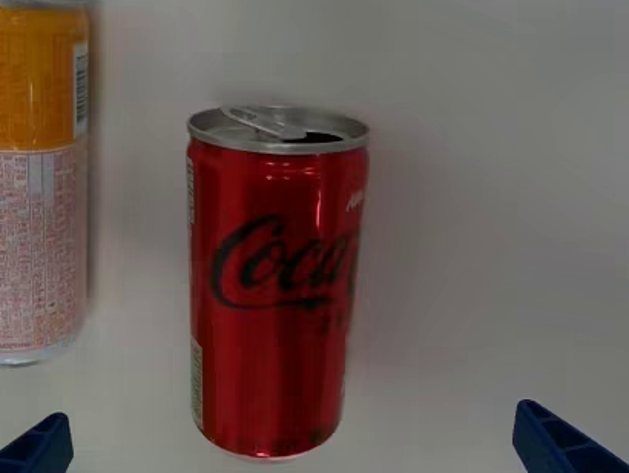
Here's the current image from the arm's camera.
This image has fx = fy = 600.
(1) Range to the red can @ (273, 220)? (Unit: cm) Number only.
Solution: 15.6
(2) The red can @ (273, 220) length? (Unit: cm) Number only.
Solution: 11.2
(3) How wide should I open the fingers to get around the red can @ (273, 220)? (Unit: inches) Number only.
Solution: 1.9
